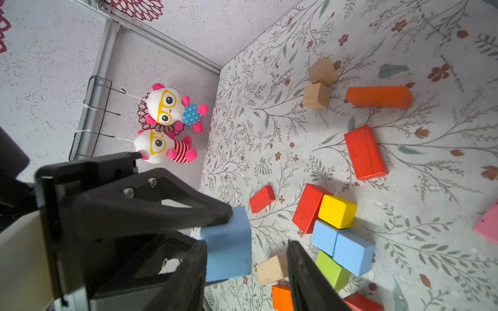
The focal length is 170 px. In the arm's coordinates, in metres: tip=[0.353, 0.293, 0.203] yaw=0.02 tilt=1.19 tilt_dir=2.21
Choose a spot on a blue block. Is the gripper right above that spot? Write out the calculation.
Blue block: at (353, 251)
Spot straight below the gripper: (385, 242)
Offset right in the image ≈ -0.021 m
Offset up in the image ≈ -0.009 m
Image right, in the arm's axes = (cos(yaw), sin(yaw)) = (cos(0.02), sin(0.02)) = (1.000, 0.020)
Image up, in the arm's axes = (-sin(yaw), cos(yaw)) = (-0.020, 1.000)
Move = offset right × image right + offset up × image up = -0.021 × (1.000, 0.020) + (-0.009) × (-0.020, 1.000) = (-0.021, -0.009) m
Target = tip + move = (0.353, 0.293) + (-0.021, -0.009) = (0.332, 0.284) m
Length of the move = √((-0.021)² + (-0.009)²) = 0.023 m
Lined up (within 0.02 m)? 0.023 ≥ 0.02, so no
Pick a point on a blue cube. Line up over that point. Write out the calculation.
Blue cube: at (324, 237)
Spot straight below the gripper: (385, 242)
Offset right in the image ≈ -0.053 m
Offset up in the image ≈ 0.003 m
Image right, in the arm's axes = (cos(yaw), sin(yaw)) = (cos(0.02), sin(0.02)) = (1.000, 0.020)
Image up, in the arm's axes = (-sin(yaw), cos(yaw)) = (-0.020, 1.000)
Move = offset right × image right + offset up × image up = -0.053 × (1.000, 0.020) + 0.003 × (-0.020, 1.000) = (-0.053, 0.002) m
Target = tip + move = (0.353, 0.293) + (-0.053, 0.002) = (0.300, 0.295) m
Length of the move = √((-0.053)² + 0.002²) = 0.053 m
Lined up already (within 0.02 m)? 0.053 ≥ 0.02, so no
